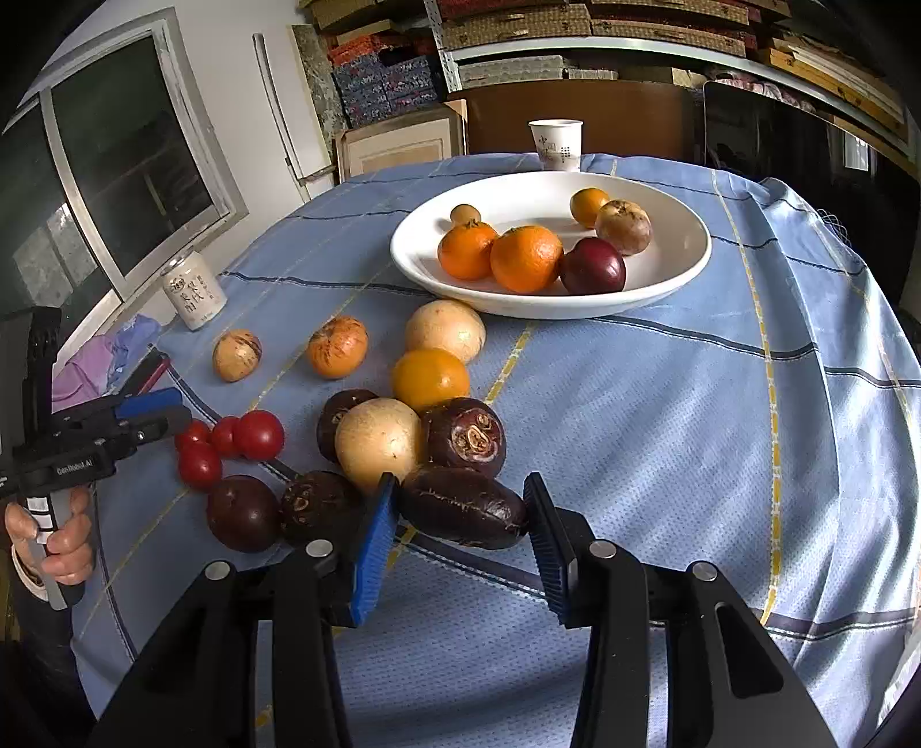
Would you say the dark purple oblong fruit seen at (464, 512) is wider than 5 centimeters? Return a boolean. False
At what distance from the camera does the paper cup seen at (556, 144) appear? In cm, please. 37.1 centimeters
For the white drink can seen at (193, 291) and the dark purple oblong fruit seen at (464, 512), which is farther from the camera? The white drink can
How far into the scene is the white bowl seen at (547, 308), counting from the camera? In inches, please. 7.1 inches
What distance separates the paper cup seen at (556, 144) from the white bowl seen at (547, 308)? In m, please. 0.348 meters
